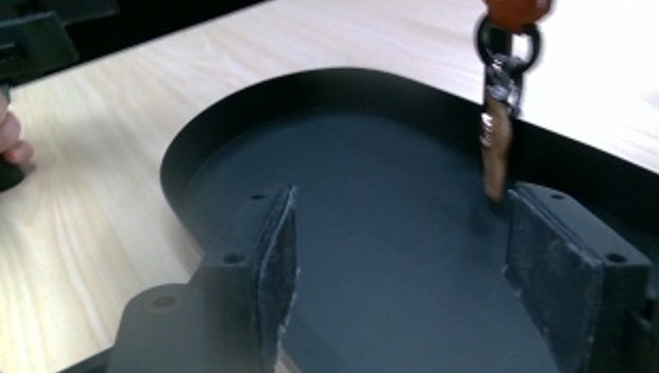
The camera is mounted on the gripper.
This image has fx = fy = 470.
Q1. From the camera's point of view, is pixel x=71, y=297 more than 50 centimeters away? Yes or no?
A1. no

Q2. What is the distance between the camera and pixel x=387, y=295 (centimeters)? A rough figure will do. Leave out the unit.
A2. 19

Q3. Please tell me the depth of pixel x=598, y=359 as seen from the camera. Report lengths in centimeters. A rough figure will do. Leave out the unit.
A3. 7

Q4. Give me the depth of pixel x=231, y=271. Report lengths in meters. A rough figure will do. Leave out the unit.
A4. 0.07

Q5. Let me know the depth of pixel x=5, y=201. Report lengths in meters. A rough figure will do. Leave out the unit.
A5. 0.30

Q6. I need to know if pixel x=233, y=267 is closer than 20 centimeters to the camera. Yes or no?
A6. yes

